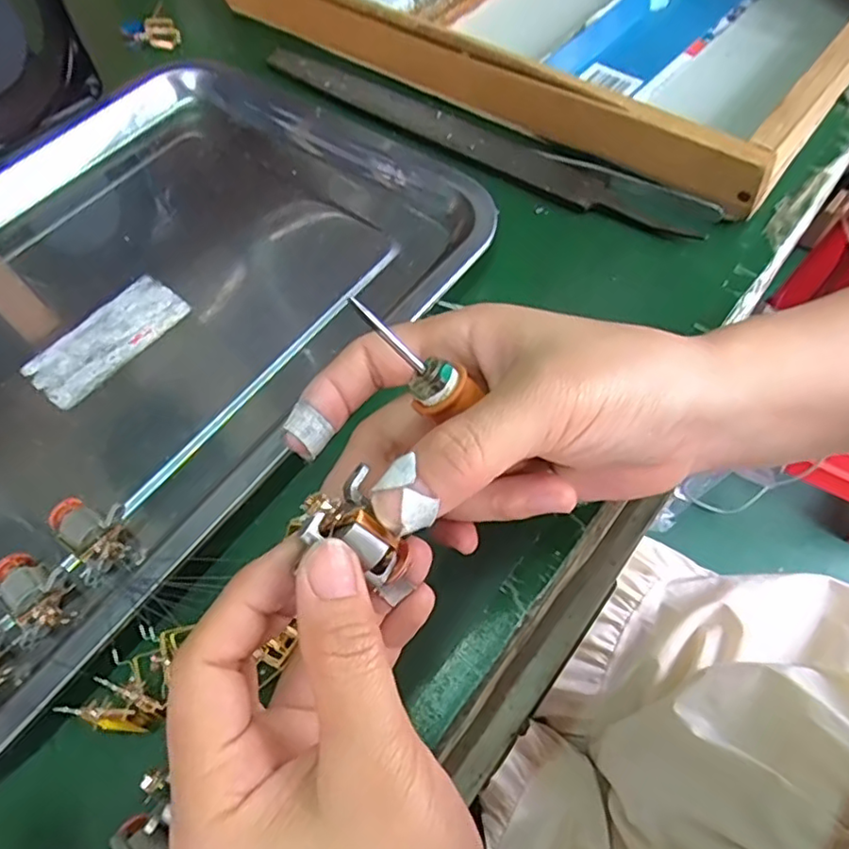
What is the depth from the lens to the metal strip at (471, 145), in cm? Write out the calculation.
Edge pixels: (269, 66), (713, 228)
Physical span parallel to the image plane ≈ 28.5 cm
Span in the image = √((713 − 269)² + (228 − 66)²) = 473 px
Focal length ≈ 620 px
Depth = focal length × physical span / span in the image = 620 × 28.5 / 473 = 37.4 cm
